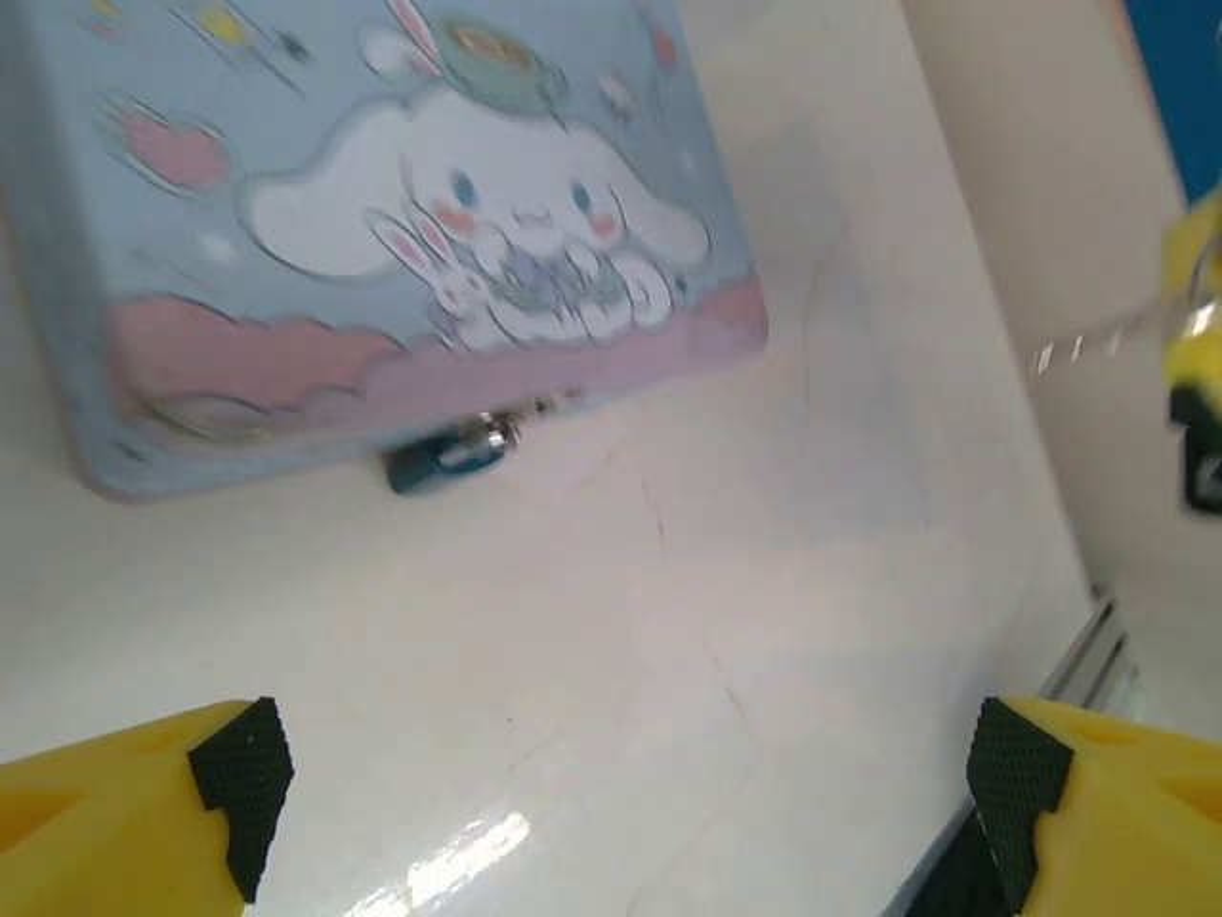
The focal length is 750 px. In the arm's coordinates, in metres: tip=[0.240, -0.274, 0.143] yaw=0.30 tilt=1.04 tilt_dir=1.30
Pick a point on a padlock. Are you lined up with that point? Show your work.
Padlock: pixel (455, 453)
Going straight down, the gripper lands at: (281, 728)
Error right in the picture ≈ 0.023 m
Error up in the picture ≈ 0.067 m
Picture right, in the arm's axes = (cos(yaw), sin(yaw)) = (cos(0.30), sin(0.30)) = (0.955, 0.296)
Picture up, in the arm's axes = (-sin(yaw), cos(yaw)) = (-0.296, 0.955)
Move = error right · picture right + error up · picture up = 0.023 · (0.955, 0.296) + 0.067 · (-0.296, 0.955) = (0.002, 0.071) m
Goal = tip + move = (0.240, -0.274) + (0.002, 0.071) = (0.242, -0.203) m
Length of the move = √(0.002² + 0.071²) = 0.071 m
Lined up (within 0.02 m)? 0.071 ≥ 0.02, so no
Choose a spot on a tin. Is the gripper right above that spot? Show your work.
Tin: pixel (403, 213)
Going straight down, the gripper lands at: (281, 728)
Error right in the picture ≈ -0.017 m (measured in the arm's xy plane; from this camera angle, the point appears right of the landing spot)
Error up in the picture ≈ 0.097 m
Picture right, in the arm's axes = (cos(yaw), sin(yaw)) = (cos(0.30), sin(0.30)) = (0.955, 0.296)
Picture up, in the arm's axes = (-sin(yaw), cos(yaw)) = (-0.296, 0.955)
Move = error right · picture right + error up · picture up = -0.017 · (0.955, 0.296) + 0.097 · (-0.296, 0.955) = (-0.045, 0.088) m
Goal = tip + move = (0.240, -0.274) + (-0.045, 0.088) = (0.195, -0.186) m
Length of the move = √((-0.045)² + 0.088²) = 0.099 m
Lined up (within 0.02 m)? 0.099 ≥ 0.02, so no
